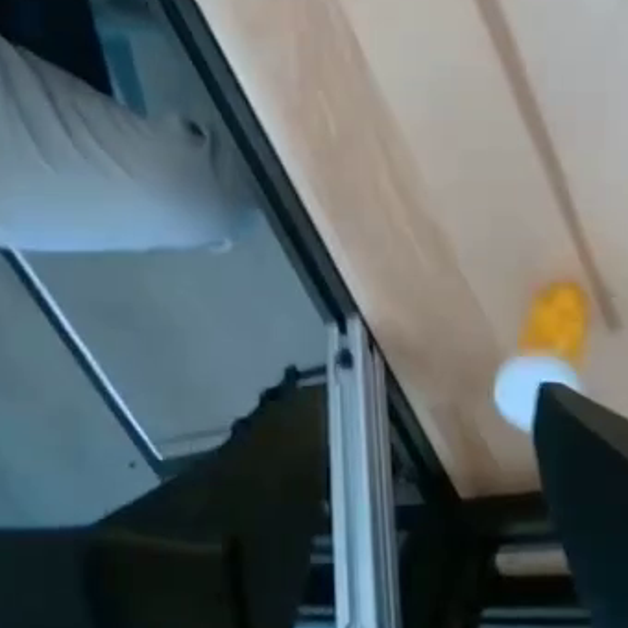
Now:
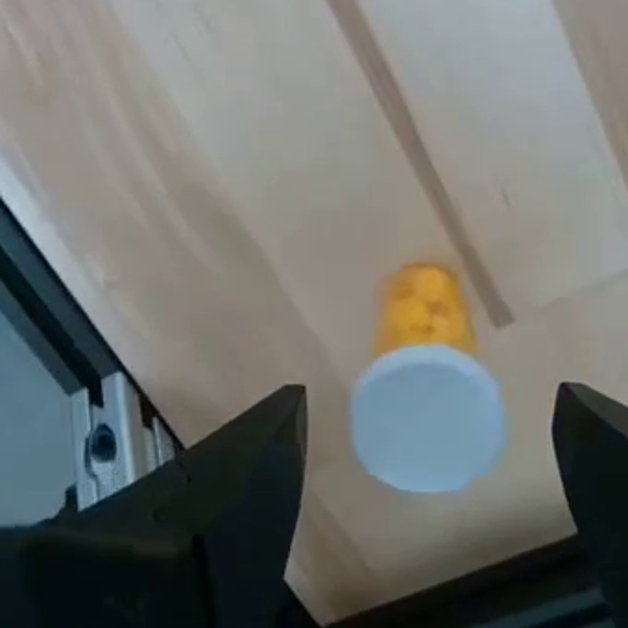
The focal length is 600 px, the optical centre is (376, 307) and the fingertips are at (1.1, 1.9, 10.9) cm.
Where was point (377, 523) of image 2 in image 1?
[508, 441]
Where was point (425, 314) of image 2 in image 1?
[558, 319]
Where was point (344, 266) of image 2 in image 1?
[511, 275]
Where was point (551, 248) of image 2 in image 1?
out of view
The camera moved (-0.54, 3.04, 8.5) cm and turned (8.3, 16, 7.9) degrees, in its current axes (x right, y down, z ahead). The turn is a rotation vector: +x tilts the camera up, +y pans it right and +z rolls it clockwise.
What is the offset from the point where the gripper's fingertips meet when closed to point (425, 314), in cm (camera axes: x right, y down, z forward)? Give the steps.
Same point in image 1: (558, 319)
Lens distortion: small
With the camera's turn undone = (558, 319) rotated by (-8.3, -16, -7.9) degrees = (392, 392)
Parallax in y = 392 − 314 = 78 px
Pixels from centre = 392 − 307 = 85 px
Depth = (focal length × move down − pixels from centre × move ahead) / parallax = (600 × 3.04 − 85 × 8.5) / 78 = (1824 − 722.5) / 78 = 1101.5 / 78 = 14.1 cm
Right of the camera = (x − centre x) × depth / focal length = (425 − 376) × 14.1 / 600 = 1.2 cm
Down from the camera = (y − centre y) × depth / focal length = (314 − 307) × 14.1 / 600 = 0.2 cm
From the fingertips = (right, down, depth) − fingertips = (1.2, 0.2, 14.1) − (1.1, 1.9, 10.9) = (0.1, -1.7, 3.2) cm
Would closing now pinch that exact spot? no
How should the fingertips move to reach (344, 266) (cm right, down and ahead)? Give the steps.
Same point in image 1: (511, 275)
Lens distortion: small
With the camera's turn undone = (511, 275) rotated by (-8.3, -16, -7.9) degrees = (342, 356)
Parallax in y = 356 − 266 = 90 px
Pixels from centre = 356 − 307 = 49 px
Depth = (focal length × move down − pixels from centre × move ahead) / parallax = (600 × 3.04 − 49 × 8.5) / 90 = (1824 − 416.5) / 90 = 1407.5 / 90 = 15.6 cm
Right of the camera = (x − centre x) × depth / focal length = (344 − 376) × 15.6 / 600 = -0.8 cm
Down from the camera = (y − centre y) × depth / focal length = (266 − 307) × 15.6 / 600 = -1.1 cm
From the fingertips = (right, down, depth) − fingertips = (-0.8, -1.1, 15.6) − (1.1, 1.9, 10.9) = (-1.9, -3.0, 4.7) cm
Would closing now pinch that exact spot? no
